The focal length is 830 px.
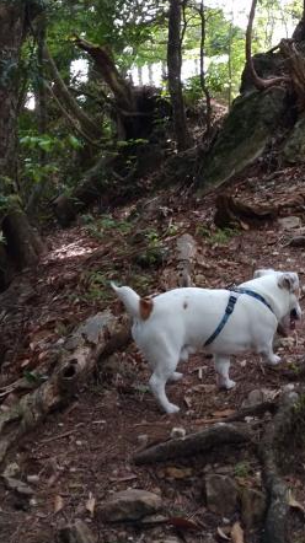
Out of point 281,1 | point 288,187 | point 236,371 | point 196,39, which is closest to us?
point 236,371

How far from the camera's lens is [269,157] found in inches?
464

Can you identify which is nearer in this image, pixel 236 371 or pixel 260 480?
pixel 260 480

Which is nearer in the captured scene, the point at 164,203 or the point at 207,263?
the point at 207,263

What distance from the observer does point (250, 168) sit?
38.6 ft

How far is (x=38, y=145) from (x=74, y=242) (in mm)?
1772

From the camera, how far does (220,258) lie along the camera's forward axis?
28.3ft

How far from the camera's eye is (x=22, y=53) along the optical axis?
9436 mm

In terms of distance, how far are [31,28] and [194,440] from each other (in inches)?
237

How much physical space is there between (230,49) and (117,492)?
15.2 meters

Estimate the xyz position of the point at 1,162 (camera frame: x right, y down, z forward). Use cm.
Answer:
(-146, -106, 806)

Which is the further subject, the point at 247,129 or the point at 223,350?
the point at 247,129

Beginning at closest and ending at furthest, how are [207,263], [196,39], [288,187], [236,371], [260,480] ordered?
1. [260,480]
2. [236,371]
3. [207,263]
4. [288,187]
5. [196,39]

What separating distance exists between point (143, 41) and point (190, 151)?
8.21 feet

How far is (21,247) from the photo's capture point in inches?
368

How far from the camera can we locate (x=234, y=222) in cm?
972

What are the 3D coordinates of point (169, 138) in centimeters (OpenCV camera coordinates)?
(29, -238, 1462)

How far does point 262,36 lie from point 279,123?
14768 mm

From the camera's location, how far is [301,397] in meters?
5.07

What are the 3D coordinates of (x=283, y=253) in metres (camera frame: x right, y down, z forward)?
(1.38, -0.19, 8.72)

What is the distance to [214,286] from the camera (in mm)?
7635

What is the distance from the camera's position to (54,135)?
13.0 metres

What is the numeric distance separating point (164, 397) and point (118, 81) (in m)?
10.1
